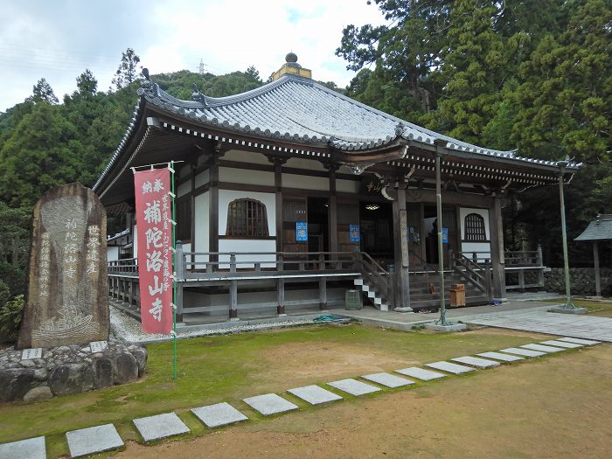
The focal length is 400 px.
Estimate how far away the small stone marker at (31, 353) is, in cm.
509.4
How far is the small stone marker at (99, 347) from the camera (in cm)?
551.6
